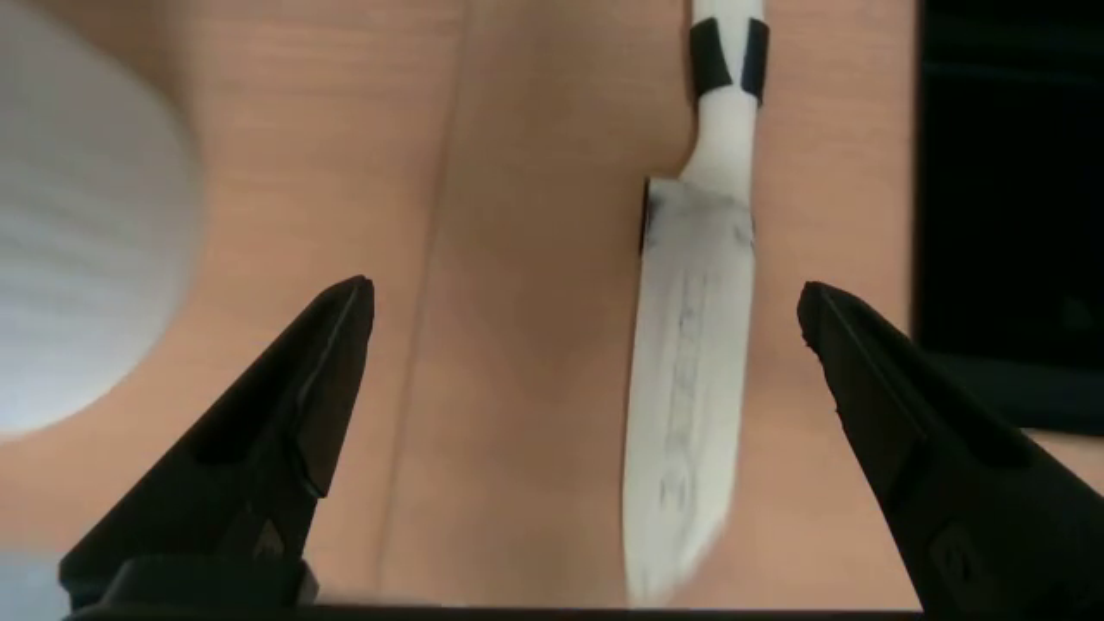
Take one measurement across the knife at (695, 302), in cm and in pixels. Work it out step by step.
True span: about 4.5 cm
Edges: (639, 297), (750, 308)
Span in pixels = sqrt((750 - 639)^2 + (308 - 297)^2) = 112 px
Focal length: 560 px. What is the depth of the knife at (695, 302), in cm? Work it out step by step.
Distance from the camera = focal length * true span / span in pixels = 560 * 4.5 / 112 = 22.5 cm
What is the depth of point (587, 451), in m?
0.227
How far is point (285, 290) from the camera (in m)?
0.244
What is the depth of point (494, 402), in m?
0.232
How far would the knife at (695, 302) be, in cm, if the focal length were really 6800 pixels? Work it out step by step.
Distance from the camera = focal length * true span / span in pixels = 6800 * 4.5 / 112 = 273.2 cm
